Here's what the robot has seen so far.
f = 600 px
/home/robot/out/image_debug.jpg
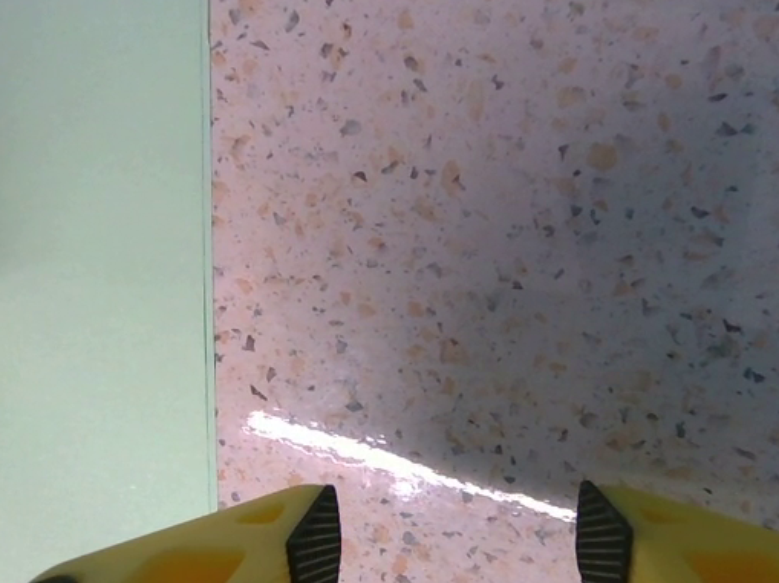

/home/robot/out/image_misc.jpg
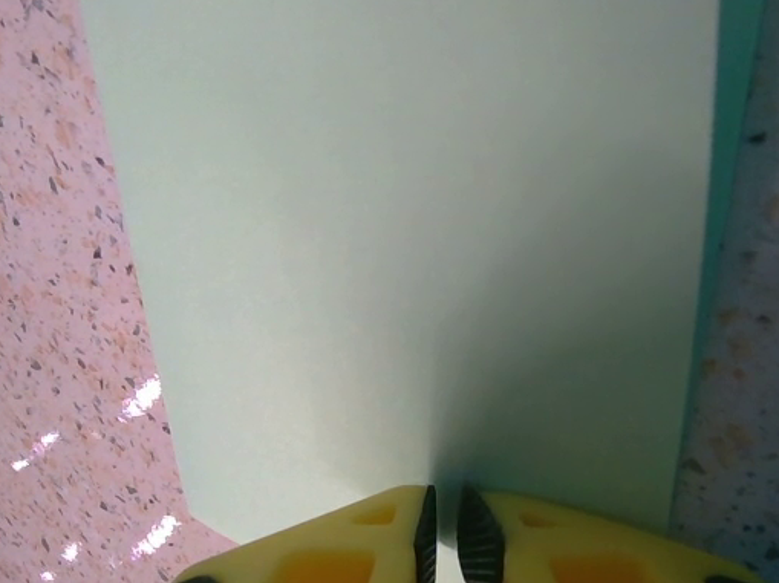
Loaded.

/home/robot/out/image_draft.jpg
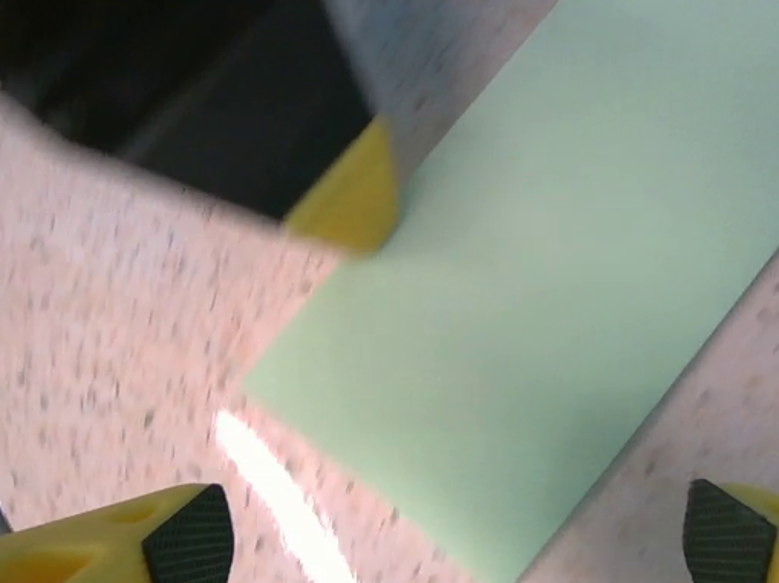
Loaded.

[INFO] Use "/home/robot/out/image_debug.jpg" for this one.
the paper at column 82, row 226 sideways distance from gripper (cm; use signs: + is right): -8
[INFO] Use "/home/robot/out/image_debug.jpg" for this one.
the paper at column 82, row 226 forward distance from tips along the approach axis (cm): 5
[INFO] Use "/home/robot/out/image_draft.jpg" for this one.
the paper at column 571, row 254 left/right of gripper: right
